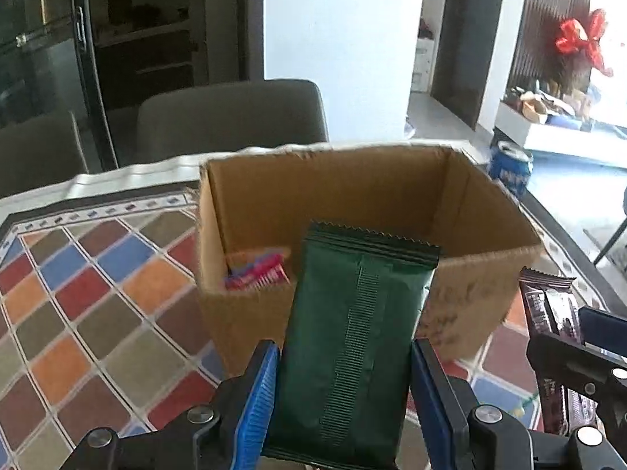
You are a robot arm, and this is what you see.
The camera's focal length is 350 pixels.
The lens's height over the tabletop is 28.5 cm.
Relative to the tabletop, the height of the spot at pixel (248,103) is 7.0 cm.
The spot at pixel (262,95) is 8.0 cm above the tabletop.
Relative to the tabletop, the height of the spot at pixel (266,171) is 13.7 cm.
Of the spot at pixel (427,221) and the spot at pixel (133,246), the spot at pixel (427,221) is higher.
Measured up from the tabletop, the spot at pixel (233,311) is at 13.7 cm.
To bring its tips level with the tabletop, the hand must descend 17.0 cm.
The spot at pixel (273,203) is 10.4 cm above the tabletop.
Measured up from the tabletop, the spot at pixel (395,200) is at 9.4 cm.
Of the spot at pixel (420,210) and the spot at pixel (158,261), the spot at pixel (420,210) is higher.
